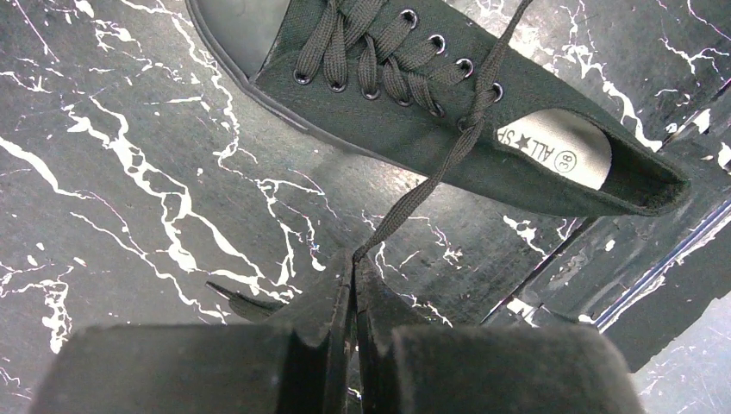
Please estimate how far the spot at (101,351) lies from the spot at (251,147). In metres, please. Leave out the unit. 0.199
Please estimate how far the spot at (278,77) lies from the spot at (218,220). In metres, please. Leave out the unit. 0.101
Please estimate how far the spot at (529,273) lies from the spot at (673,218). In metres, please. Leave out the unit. 0.105
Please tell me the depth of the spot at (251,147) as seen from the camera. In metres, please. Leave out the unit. 0.220
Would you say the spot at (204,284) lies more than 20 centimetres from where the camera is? Yep
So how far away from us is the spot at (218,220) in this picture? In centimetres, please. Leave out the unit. 23.1
